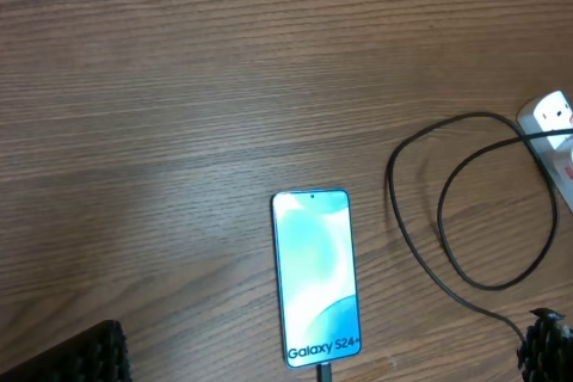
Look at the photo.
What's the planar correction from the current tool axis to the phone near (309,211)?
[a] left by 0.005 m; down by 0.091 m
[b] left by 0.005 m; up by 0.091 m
a

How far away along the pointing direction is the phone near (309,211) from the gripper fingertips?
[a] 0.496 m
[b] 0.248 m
b

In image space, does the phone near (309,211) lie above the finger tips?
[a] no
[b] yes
b

